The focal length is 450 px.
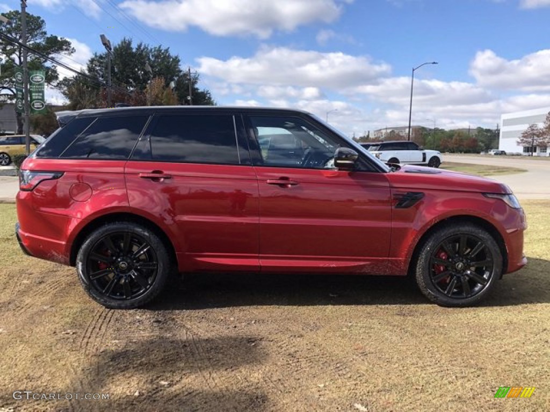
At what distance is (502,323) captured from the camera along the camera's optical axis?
378 centimetres

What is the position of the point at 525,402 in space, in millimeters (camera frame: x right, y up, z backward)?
(1485, -1169, -2646)

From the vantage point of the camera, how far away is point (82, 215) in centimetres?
393

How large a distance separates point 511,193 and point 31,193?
4459 millimetres

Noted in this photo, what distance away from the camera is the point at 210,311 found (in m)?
4.05

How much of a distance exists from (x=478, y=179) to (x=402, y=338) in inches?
67.7

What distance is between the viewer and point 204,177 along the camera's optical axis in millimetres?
3924

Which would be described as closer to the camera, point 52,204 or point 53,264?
point 52,204

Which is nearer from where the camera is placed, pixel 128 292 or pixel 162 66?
pixel 128 292

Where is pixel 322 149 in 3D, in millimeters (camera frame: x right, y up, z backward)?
(443, 529, -4156)

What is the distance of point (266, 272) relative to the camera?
13.4 feet

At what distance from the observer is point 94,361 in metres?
3.12

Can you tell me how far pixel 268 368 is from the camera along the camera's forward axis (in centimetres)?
303

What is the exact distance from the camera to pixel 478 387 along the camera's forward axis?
279 centimetres

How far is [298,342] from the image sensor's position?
3410 mm

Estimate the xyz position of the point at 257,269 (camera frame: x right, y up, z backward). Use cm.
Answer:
(-16, -58, -406)

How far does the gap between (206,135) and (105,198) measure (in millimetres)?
1059

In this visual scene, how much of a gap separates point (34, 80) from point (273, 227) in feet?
68.0

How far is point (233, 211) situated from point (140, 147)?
1054 millimetres

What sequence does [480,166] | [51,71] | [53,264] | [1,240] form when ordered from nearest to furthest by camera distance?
[53,264], [1,240], [480,166], [51,71]

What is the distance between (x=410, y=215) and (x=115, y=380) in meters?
2.70

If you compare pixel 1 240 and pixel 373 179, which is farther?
pixel 1 240

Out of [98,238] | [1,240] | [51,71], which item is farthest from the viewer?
[51,71]
